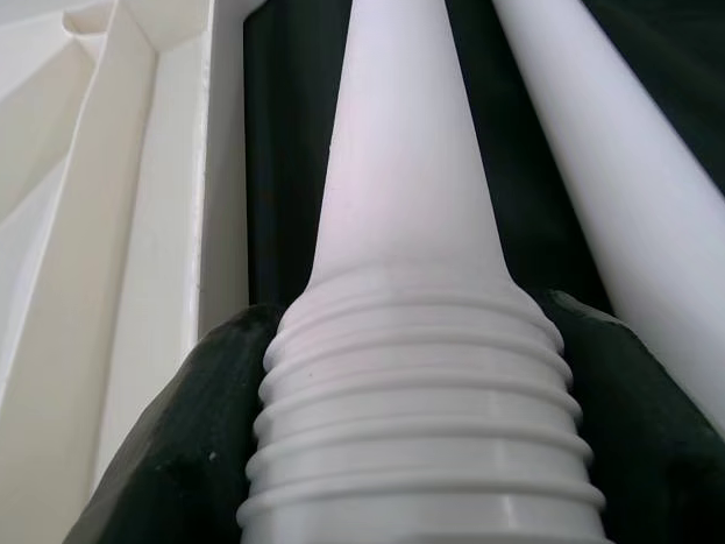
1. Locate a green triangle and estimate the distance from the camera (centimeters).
not visible
